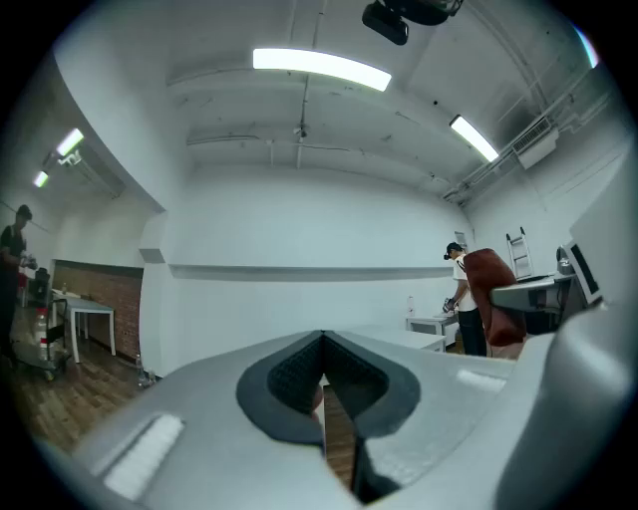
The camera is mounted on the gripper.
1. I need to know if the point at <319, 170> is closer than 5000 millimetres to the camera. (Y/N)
Y
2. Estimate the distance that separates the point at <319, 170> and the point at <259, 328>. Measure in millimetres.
Close to 2277 millimetres.
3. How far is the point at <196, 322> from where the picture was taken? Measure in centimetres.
Its depth is about 134.4 centimetres.
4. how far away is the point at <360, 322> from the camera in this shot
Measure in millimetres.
About 1720 millimetres from the camera.
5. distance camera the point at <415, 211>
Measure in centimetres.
Looks like 228.8 centimetres.
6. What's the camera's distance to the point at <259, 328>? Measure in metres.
The depth is 1.486 metres.
